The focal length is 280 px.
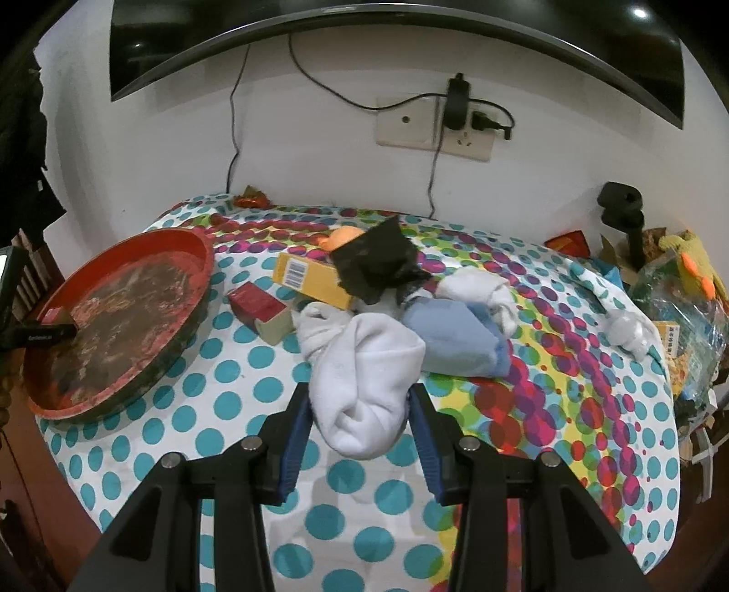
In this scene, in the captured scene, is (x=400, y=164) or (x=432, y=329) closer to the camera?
(x=432, y=329)

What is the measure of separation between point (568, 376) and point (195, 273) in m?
0.442

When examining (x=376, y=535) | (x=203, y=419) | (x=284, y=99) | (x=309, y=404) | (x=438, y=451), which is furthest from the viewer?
(x=284, y=99)

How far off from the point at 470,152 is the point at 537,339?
27.4cm

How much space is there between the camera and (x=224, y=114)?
0.361 meters

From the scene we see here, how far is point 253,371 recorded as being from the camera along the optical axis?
218 millimetres

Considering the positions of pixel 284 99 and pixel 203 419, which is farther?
pixel 284 99

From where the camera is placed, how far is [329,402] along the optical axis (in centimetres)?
9.3

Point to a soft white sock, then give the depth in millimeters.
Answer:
[365,392], 99 millimeters

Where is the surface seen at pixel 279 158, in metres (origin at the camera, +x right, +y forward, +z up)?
(-0.137, 0.411, 0.267)

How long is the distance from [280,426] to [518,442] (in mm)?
180

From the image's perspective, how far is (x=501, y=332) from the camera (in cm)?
21.9

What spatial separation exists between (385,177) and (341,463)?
393 mm

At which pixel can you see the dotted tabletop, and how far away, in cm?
[219,410], 19.0 cm

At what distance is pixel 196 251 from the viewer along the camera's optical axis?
33.5cm

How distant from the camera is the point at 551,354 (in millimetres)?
231

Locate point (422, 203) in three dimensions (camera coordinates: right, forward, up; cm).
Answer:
(10.0, 41.3, 17.7)

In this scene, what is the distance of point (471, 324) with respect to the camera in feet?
0.666

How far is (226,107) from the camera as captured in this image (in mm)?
350
